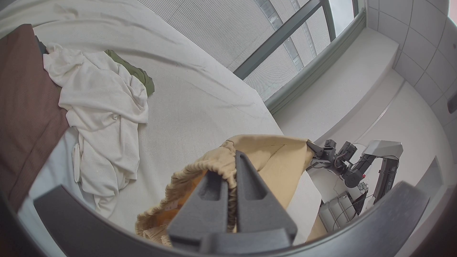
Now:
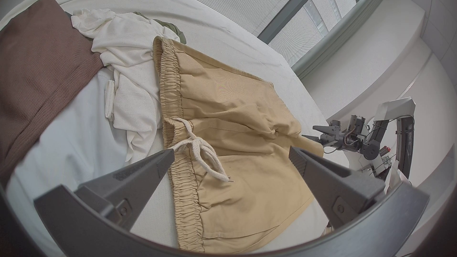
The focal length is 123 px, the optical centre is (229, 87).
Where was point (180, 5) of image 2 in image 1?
[158, 39]
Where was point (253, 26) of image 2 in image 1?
[232, 59]
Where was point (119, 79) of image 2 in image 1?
[83, 144]
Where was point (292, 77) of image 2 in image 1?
[264, 116]
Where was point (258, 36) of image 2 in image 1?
[235, 71]
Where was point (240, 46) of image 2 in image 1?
[212, 87]
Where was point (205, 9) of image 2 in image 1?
[184, 43]
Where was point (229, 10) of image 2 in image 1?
[210, 44]
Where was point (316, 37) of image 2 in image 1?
[290, 73]
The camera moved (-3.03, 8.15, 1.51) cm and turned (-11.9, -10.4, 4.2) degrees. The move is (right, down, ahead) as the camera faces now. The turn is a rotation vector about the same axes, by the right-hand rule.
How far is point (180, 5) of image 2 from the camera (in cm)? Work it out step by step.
Same point in image 1: (158, 39)
Lens distortion: too large to triangulate
Depth ≈ 51.9 cm
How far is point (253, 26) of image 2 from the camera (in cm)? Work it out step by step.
Same point in image 1: (232, 59)
Lens distortion: too large to triangulate
Depth ≈ 133.0 cm
